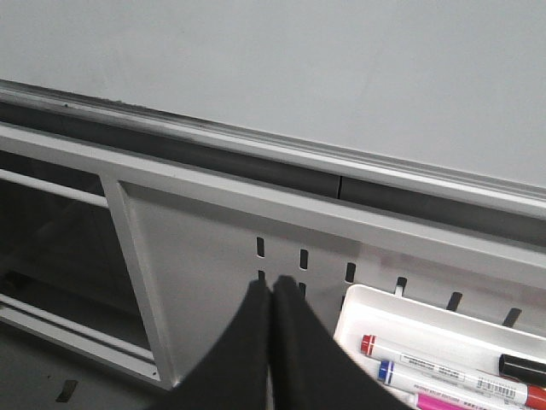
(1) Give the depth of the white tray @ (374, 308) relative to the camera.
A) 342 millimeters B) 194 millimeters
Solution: A
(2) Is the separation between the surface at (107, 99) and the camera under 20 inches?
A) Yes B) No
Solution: A
